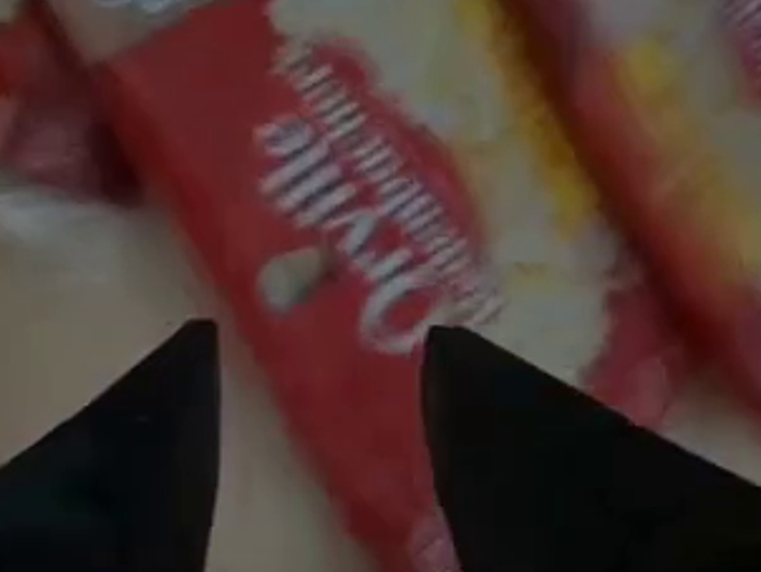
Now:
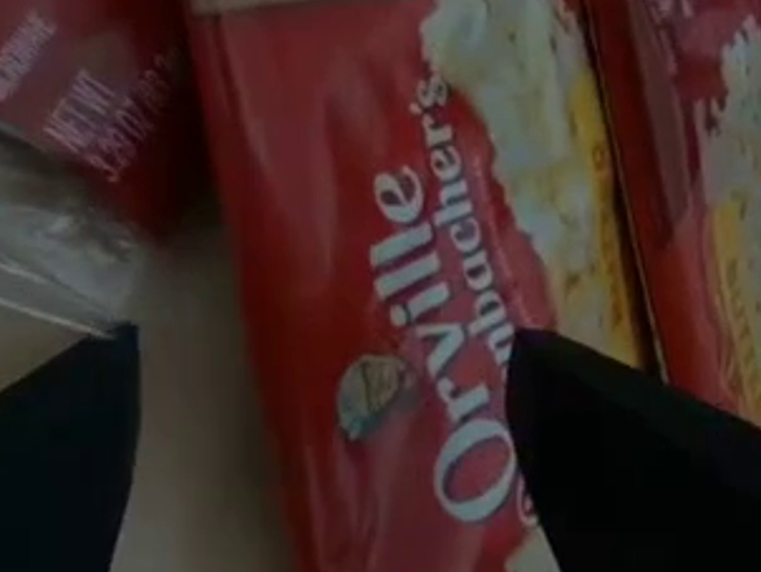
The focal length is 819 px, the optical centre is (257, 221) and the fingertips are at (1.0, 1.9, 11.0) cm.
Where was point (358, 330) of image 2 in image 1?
[273, 238]
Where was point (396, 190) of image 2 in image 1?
[279, 132]
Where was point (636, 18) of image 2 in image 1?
out of view
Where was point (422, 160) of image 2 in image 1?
[297, 103]
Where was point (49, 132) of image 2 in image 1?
[26, 165]
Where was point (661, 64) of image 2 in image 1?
out of view
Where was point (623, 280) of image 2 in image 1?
[558, 126]
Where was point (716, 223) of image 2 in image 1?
[632, 62]
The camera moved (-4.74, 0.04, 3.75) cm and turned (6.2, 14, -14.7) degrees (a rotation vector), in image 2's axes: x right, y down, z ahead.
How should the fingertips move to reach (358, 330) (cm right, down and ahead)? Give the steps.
Match in image 1: (273, 238)
Lens distortion: small
Corrected for the turn = (273, 238) rotated by (-6.2, -14, 14.7) degrees = (54, 306)
Shift in x = 54 - 358 = -304 px
Pixels from centre = 54 - 257 = -203 px
Depth = (focal length * move right - pixels from centre * move ahead) / shift = (819 * (-4.74) - (-203) * 3.75) / (-304) = (-3882.06 - (-761.25)) / (-304) = -3120.81 / (-304) = 10.3 cm
Right of the camera = (x - centre x) * depth / focal length = (358 - 257) * 10.3 / 819 = 1.3 cm
Down from the camera = (y - centre y) * depth / focal length = (330 - 221) * 10.3 / 819 = 1.4 cm
Offset = (right, down, depth) - fingertips = (1.3, 1.4, 10.3) - (1.0, 1.9, 11.0) = (0.3, -0.5, -0.7) cm
Between the fingers? yes
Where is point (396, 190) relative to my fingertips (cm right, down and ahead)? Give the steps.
Match in image 1: (279, 132)
Lens distortion: small
Corrected for the turn = (279, 132) rotated by (-6.2, -14, 14.7) degrees = (90, 202)
Shift in x = 90 - 396 = -306 px
Pixels from centre = 90 - 257 = -167 px
Depth = (focal length * move right - pixels from centre * move ahead) / shift = (819 * (-4.74) - (-167) * 3.75) / (-306) = (-3882.06 - (-626.25)) / (-306) = -3255.81 / (-306) = 10.6 cm
Right of the camera = (x - centre x) * depth / focal length = (396 - 257) * 10.6 / 819 = 1.8 cm
Down from the camera = (y - centre y) * depth / focal length = (190 - 221) * 10.6 / 819 = -0.4 cm
Offset = (right, down, depth) - fingertips = (1.8, -0.4, 10.6) - (1.0, 1.9, 11.0) = (0.8, -2.3, -0.4) cm
Between the fingers? no
